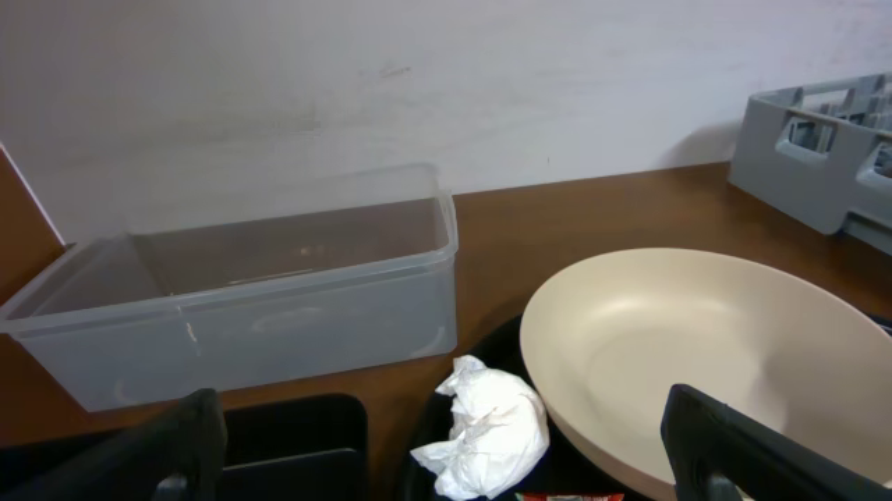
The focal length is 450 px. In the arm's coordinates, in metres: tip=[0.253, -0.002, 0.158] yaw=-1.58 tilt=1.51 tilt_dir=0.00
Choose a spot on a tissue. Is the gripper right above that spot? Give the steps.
Tissue: at (484, 446)
Spot straight below the gripper: below the image
Error right in the image ≈ 0.004 m
Error up in the image ≈ 0.094 m
Image right, in the arm's axes = (cos(yaw), sin(yaw)) = (cos(-1.58), sin(-1.58)) = (-0.009, -1.000)
Image up, in the arm's axes = (-sin(yaw), cos(yaw)) = (1.000, -0.009)
Move = error right × image right + error up × image up = 0.004 × (-0.009, -1.000) + 0.094 × (1.000, -0.009) = (0.094, -0.005) m
New position = tip + move = (0.253, -0.002) + (0.094, -0.005) = (0.347, -0.007) m
Distance to move = √(0.094² + (-0.005)²) = 0.094 m
Lined up (within 0.02 m)? 0.094 ≥ 0.02, so no
